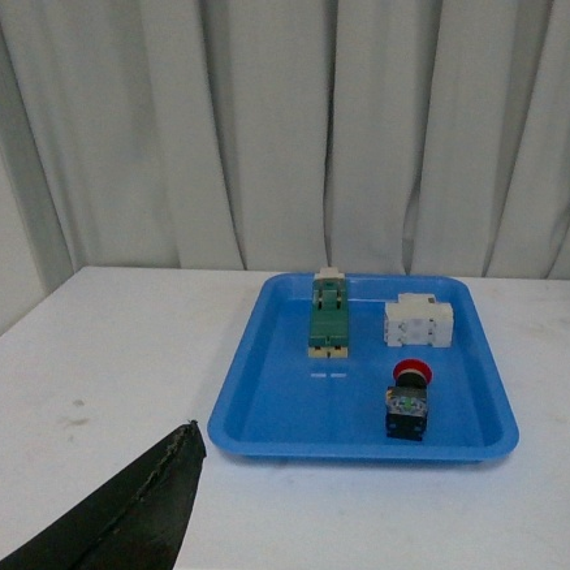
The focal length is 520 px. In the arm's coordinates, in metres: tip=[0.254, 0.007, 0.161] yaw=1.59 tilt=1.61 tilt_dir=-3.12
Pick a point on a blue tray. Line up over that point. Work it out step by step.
Blue tray: pixel (283, 404)
Where the gripper would land: below the image
Gap right in the image: about -0.079 m
Gap up in the image: about 0.337 m
Image right, in the arm's axes = (cos(yaw), sin(yaw)) = (cos(1.59), sin(1.59)) = (-0.019, 1.000)
Image up, in the arm's axes = (-sin(yaw), cos(yaw)) = (-1.000, -0.019)
Move = gap right * image right + gap up * image up = -0.079 * (-0.019, 1.000) + 0.337 * (-1.000, -0.019) = (-0.335, -0.085) m
Goal = tip + move = (0.254, 0.007) + (-0.335, -0.085) = (-0.081, -0.078) m
Length of the move = sqrt((-0.335)^2 + (-0.085)^2) = 0.346 m
Already lined up (within 0.02 m)? 0.346 >= 0.02, so no
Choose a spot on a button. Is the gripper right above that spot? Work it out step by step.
Button: pixel (407, 404)
Where the gripper would land: below the image
Gap right in the image: about 0.040 m
Gap up in the image: about 0.295 m
Image right, in the arm's axes = (cos(yaw), sin(yaw)) = (cos(1.59), sin(1.59)) = (-0.019, 1.000)
Image up, in the arm's axes = (-sin(yaw), cos(yaw)) = (-1.000, -0.019)
Move = gap right * image right + gap up * image up = 0.040 * (-0.019, 1.000) + 0.295 * (-1.000, -0.019) = (-0.296, 0.034) m
Goal = tip + move = (0.254, 0.007) + (-0.296, 0.034) = (-0.042, 0.041) m
Length of the move = sqrt((-0.296)^2 + 0.034^2) = 0.298 m
Lined up (within 0.02 m)? 0.298 >= 0.02, so no
